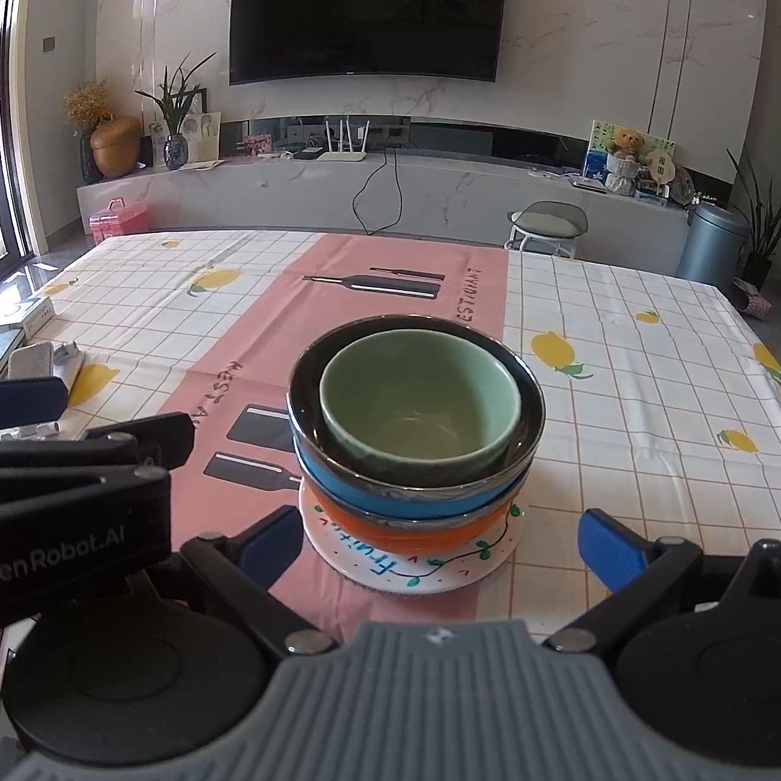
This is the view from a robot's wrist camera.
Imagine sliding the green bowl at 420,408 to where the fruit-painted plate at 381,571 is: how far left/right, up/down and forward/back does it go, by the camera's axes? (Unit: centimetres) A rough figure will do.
left by 2, down by 9 and back by 1
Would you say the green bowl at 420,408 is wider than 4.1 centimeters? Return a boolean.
true
